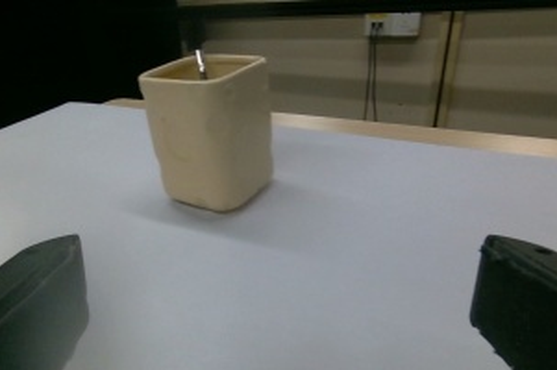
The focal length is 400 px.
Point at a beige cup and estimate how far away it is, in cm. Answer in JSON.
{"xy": [208, 115], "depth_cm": 28.1}
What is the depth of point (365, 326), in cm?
21.8
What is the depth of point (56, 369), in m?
0.077
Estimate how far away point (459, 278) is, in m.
0.241
